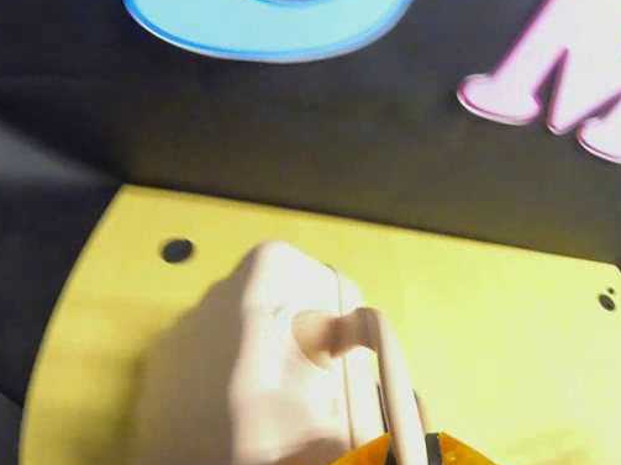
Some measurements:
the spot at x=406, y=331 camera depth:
52.9 cm.
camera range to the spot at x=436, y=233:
67.3 cm.
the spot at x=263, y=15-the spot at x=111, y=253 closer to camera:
The spot at x=263, y=15.
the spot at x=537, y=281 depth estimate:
65.0 cm.
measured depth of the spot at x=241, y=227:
64.1 cm.
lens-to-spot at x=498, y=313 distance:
57.7 cm.
